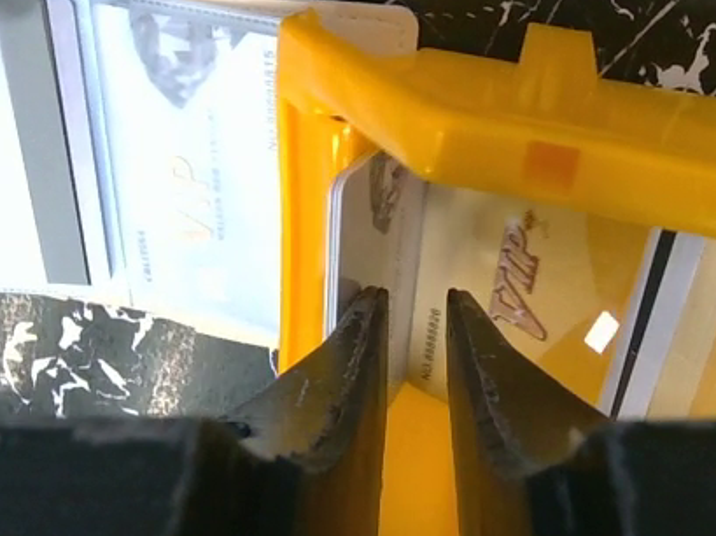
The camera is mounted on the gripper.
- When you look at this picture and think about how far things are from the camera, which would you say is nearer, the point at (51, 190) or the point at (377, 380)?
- The point at (377, 380).
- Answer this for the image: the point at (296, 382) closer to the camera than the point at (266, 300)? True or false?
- True.
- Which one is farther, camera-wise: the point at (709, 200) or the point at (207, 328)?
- The point at (207, 328).
